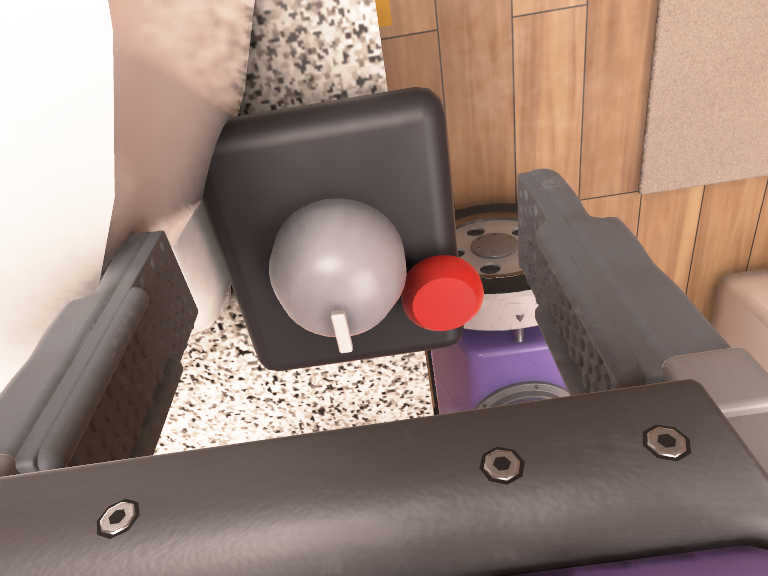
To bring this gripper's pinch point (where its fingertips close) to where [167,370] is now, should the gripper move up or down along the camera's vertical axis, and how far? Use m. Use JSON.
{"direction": "down", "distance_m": 0.031}

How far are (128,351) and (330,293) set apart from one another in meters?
0.09

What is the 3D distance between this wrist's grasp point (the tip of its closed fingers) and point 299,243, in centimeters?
5.2

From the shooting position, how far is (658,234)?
1.21 metres

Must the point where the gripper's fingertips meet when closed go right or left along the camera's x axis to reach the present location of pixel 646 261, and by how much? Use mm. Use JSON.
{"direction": "right", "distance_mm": 59}

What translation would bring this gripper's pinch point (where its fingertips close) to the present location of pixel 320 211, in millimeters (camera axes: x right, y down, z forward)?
(-14, -17, 53)

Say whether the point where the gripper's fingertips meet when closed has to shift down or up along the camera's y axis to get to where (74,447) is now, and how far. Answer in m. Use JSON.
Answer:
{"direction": "down", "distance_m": 0.038}

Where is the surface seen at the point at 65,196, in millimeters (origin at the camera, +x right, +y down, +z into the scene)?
(-66, -19, 115)

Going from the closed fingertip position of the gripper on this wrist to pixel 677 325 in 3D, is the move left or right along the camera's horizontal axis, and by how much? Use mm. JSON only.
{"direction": "right", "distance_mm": 56}

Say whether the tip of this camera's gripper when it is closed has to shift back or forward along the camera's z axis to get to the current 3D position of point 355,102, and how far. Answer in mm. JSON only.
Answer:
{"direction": "forward", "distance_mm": 50}

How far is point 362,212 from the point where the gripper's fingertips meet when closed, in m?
0.06

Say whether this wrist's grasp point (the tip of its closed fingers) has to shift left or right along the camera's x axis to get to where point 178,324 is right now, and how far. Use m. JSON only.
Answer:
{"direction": "left", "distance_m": 0.044}

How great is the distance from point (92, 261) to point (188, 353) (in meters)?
0.18

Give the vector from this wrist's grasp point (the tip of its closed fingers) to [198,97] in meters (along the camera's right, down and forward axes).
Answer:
(-0.045, -0.044, 0.010)

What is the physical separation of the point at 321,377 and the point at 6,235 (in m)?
0.21

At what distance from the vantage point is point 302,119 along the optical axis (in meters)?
0.20

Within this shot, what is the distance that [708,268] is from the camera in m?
1.26

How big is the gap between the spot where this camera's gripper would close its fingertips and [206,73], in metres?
0.07

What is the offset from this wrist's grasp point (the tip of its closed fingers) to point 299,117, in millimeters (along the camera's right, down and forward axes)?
(-21, -50, 49)

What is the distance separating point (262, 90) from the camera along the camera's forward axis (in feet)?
0.74
